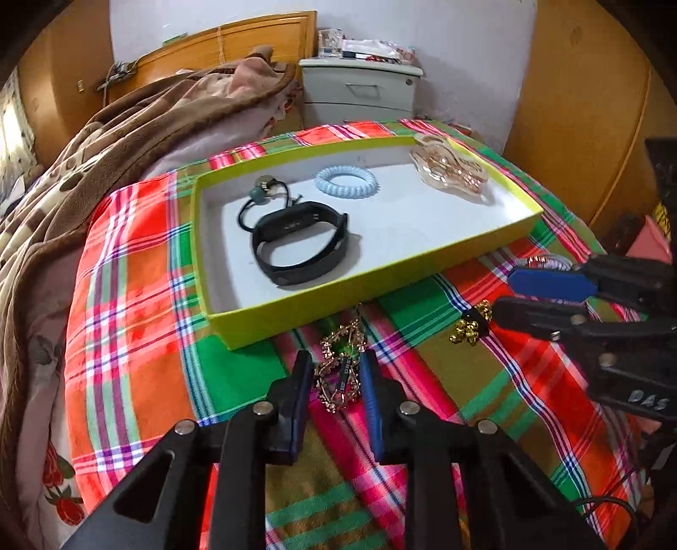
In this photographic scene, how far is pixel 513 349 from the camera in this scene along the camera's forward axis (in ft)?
0.437

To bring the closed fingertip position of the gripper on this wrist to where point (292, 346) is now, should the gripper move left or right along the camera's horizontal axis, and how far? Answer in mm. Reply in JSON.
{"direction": "left", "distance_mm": 22}

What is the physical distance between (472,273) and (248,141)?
22.82 inches

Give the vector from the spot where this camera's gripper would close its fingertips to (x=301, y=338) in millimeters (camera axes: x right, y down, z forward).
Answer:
(-18, -9, 8)

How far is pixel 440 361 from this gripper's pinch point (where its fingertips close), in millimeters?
58

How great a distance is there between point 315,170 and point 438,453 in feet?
0.776

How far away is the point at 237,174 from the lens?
19.8 centimetres

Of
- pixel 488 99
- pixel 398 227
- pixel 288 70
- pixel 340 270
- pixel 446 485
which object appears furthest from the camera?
pixel 488 99

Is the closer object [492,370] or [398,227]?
[492,370]

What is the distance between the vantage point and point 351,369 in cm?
12.8

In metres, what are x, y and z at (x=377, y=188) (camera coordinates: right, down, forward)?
(0.039, -0.093, 0.222)

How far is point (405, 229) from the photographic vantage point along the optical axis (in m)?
0.189

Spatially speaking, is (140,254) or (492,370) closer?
(492,370)

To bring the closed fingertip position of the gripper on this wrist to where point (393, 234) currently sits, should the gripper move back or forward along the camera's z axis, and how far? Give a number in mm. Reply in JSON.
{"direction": "forward", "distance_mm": 55}

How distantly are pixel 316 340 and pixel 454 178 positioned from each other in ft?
0.644

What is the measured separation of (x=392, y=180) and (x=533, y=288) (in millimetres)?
165

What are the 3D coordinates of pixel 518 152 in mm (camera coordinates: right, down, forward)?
(907, -686, 910)

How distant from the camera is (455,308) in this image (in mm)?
152

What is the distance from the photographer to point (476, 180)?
0.202 meters

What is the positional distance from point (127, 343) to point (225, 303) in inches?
3.01

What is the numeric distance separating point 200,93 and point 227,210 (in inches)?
35.13

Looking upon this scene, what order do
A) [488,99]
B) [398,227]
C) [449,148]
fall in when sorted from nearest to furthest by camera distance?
[398,227] < [449,148] < [488,99]

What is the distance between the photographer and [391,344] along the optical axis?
0.449 feet

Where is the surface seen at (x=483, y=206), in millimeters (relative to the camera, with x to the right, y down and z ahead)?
(149, -85, 221)

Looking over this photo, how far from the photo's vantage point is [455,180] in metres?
0.213

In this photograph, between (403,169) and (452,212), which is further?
(403,169)

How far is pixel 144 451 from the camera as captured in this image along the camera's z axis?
0.090 m
